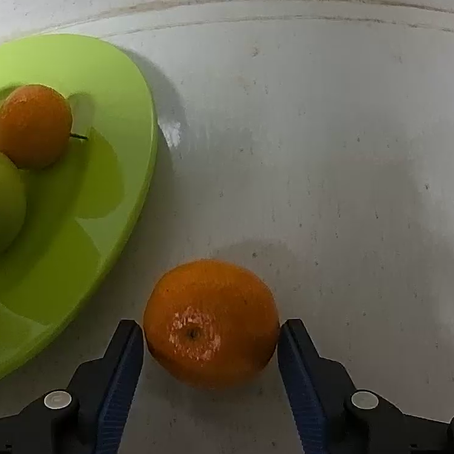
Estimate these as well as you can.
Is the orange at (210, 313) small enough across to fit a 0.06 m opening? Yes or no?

yes

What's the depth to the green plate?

0.134 m

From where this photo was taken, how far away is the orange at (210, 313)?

0.103 m

